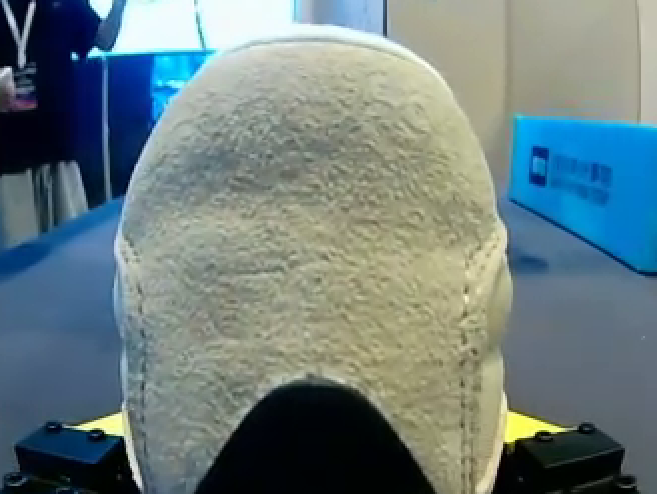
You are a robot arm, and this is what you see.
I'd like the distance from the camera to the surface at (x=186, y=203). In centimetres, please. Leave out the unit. 7.4
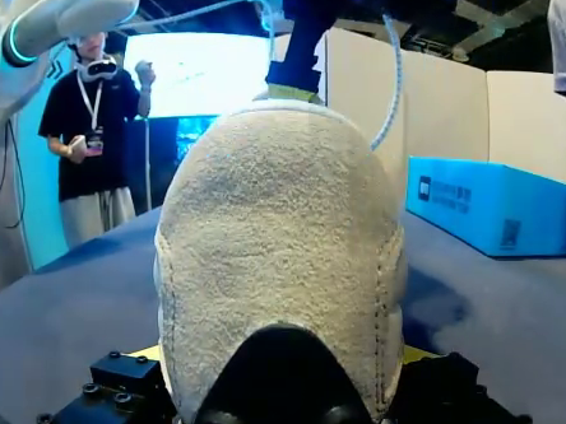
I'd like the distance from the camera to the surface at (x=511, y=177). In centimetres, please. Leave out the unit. 28.6
